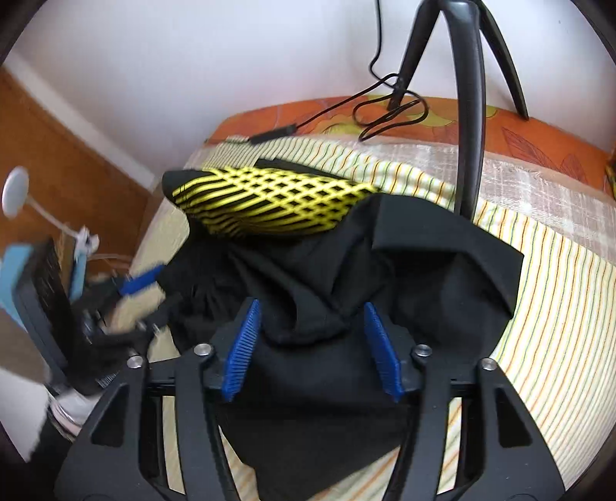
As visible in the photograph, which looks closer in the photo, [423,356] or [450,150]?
[423,356]

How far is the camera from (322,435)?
4.21 inches

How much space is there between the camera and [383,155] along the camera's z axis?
0.605ft

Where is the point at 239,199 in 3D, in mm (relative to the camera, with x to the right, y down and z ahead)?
(-41, -30, 137)

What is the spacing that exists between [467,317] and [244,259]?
148mm

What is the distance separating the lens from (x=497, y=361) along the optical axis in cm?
9.3

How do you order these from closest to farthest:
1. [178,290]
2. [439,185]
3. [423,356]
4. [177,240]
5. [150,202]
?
[423,356] → [439,185] → [178,290] → [177,240] → [150,202]

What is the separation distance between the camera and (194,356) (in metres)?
0.066

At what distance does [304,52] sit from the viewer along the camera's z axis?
0.720ft

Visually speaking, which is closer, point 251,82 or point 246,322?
point 246,322

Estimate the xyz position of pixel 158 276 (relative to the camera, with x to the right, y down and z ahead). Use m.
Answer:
(-0.144, 0.026, 0.197)

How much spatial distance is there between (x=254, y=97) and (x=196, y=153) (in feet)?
0.509

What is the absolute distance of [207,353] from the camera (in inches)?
2.67

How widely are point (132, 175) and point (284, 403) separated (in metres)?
1.645

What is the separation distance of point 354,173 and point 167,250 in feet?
0.828

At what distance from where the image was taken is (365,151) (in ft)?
0.640

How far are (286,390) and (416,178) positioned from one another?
16.8 centimetres

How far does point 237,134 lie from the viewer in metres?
0.341

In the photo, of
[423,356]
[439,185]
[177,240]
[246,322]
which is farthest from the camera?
[177,240]

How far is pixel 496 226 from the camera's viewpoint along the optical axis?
0.121m

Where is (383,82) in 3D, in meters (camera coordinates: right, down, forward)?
(0.084, -0.186, 0.209)

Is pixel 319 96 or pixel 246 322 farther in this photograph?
pixel 319 96

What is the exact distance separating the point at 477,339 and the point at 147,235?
1.466 ft
